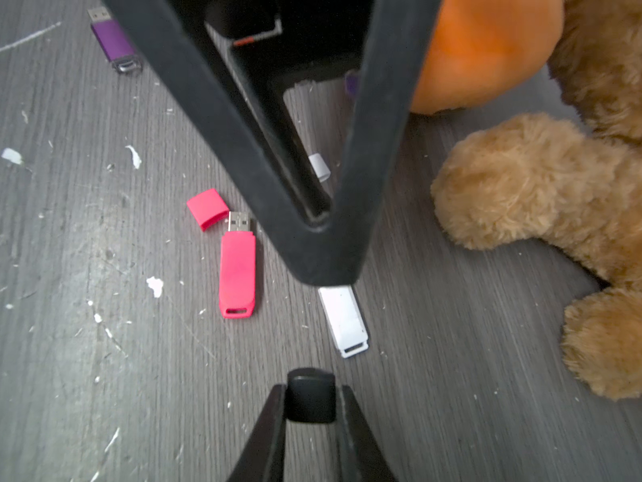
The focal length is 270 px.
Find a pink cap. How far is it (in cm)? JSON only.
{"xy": [207, 206], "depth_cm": 15.3}
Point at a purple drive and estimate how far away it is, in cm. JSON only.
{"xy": [122, 56], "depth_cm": 17.5}
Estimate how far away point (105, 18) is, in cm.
18.3
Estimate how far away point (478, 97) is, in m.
0.163
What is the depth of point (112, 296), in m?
0.137
